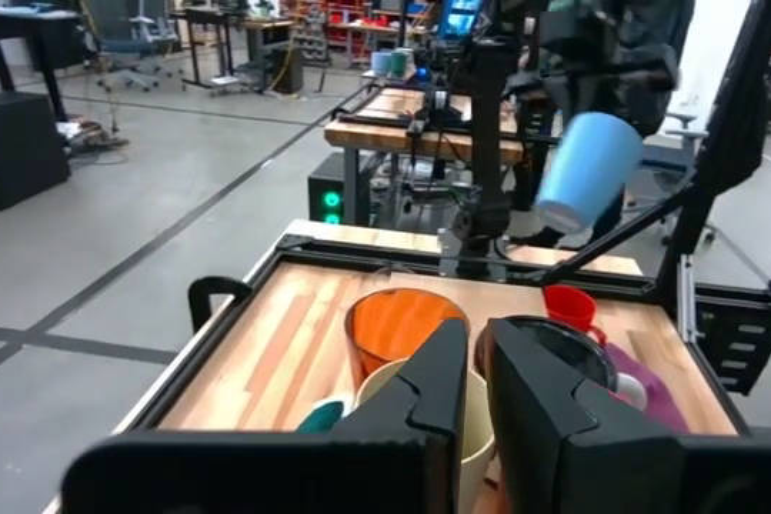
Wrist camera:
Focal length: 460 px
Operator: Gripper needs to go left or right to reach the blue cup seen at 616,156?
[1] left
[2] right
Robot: [2]
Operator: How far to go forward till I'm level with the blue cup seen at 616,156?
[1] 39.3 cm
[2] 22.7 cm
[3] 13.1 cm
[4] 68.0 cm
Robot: [1]
